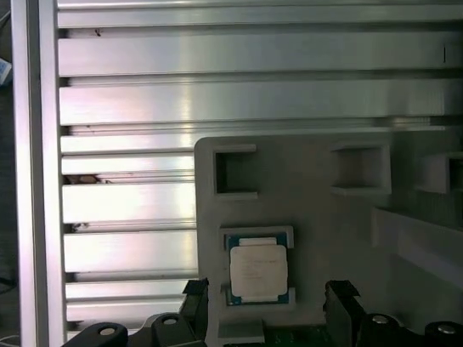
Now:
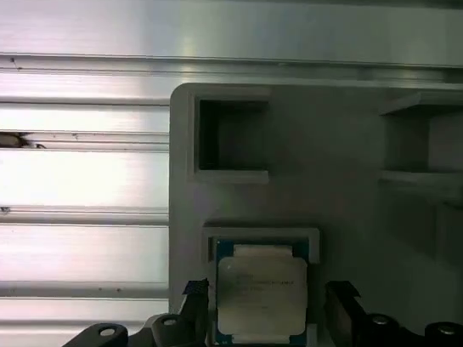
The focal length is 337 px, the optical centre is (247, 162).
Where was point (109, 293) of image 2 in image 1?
[157, 277]
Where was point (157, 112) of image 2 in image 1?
[186, 156]
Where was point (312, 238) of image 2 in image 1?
[288, 232]
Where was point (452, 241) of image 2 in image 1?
[380, 231]
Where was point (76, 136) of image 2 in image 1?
[132, 174]
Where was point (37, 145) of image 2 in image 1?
[106, 181]
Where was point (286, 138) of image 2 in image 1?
[270, 169]
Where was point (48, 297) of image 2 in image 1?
[117, 282]
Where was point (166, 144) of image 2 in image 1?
[193, 176]
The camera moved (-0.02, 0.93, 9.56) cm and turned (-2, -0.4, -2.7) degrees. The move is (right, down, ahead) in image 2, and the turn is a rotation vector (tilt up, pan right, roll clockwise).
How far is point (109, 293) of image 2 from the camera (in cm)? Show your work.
Same point in image 1: (157, 277)
Lens distortion: small
Corrected for the turn = (157, 277) rotated by (2, 0.4, 2.7) degrees = (156, 260)
Parallax in x = 156 − 109 = 47 px
Pixels from centre = 156 − 247 = -91 px
Depth = (focal length × move right − pixels from centre × move ahead) ÷ parallax = (337 × (-0.02) − (-91) × 9.56) ÷ 47 = (-6.74 − (-869.96)) ÷ 47 = 863.22 ÷ 47 = 18.4 cm
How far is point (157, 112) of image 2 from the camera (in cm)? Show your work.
Same point in image 1: (186, 156)
Lens distortion: small
Corrected for the turn = (186, 156) rotated by (2, 0.4, 2.7) degrees = (189, 141)
Parallax in x = 189 − 157 = 32 px
Pixels from centre = 189 − 247 = -58 px
Depth = (focal length × move right − pixels from centre × move ahead) ÷ parallax = (337 × (-0.02) − (-58) × 9.56) ÷ 32 = (-6.74 − (-554.48)) ÷ 32 = 547.74 ÷ 32 = 17.1 cm
